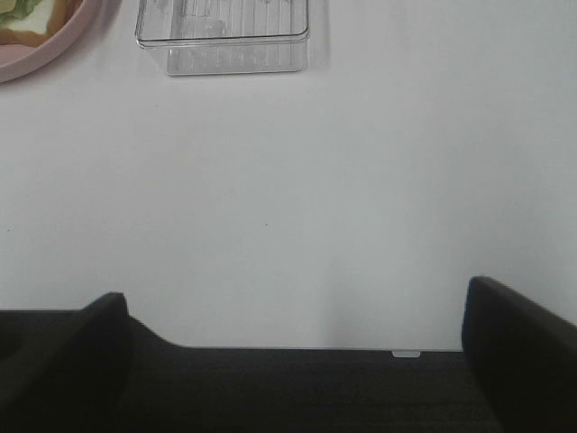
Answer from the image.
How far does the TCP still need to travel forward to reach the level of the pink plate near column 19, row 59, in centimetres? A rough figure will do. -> 29
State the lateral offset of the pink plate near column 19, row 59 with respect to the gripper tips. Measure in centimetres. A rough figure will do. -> left by 21
